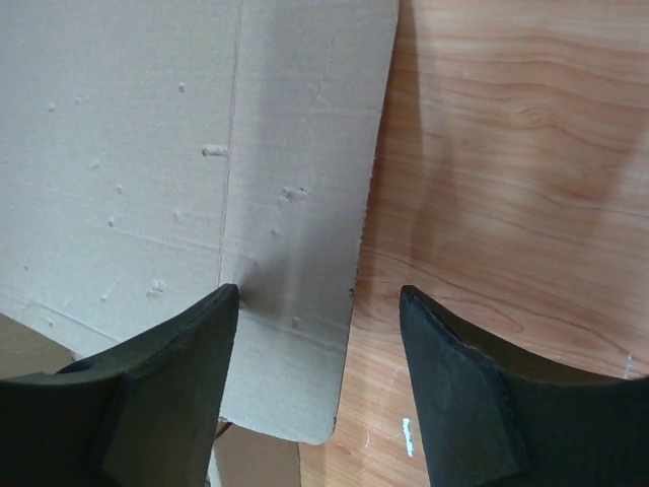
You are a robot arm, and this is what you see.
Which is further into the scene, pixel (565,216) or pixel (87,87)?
pixel (87,87)
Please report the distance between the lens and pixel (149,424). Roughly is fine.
approximately 74 millimetres
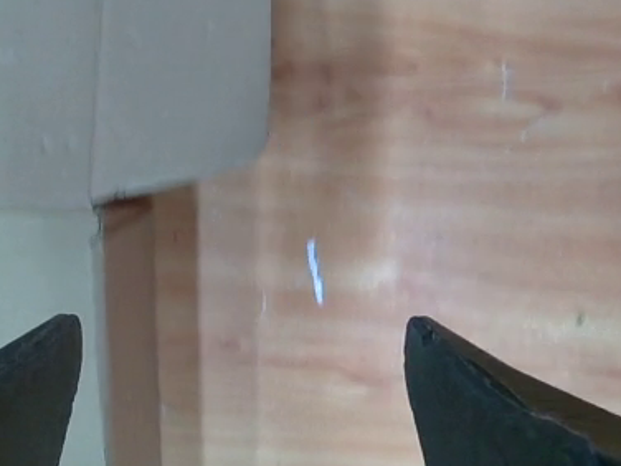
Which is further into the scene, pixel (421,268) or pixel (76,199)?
pixel (421,268)
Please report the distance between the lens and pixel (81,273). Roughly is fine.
approximately 265 millimetres
